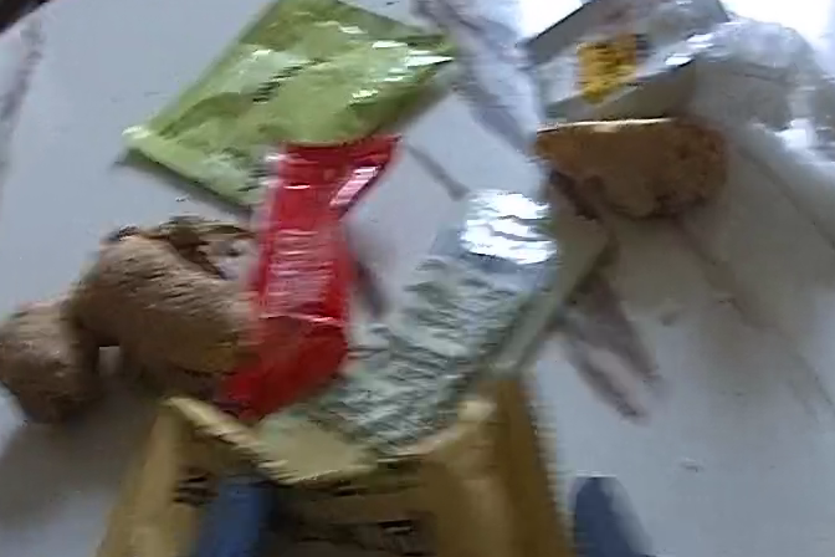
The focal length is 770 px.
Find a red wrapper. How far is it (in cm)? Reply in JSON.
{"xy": [303, 271], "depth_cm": 15.4}
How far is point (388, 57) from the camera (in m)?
0.22
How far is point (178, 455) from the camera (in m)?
0.13
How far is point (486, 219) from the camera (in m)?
0.17
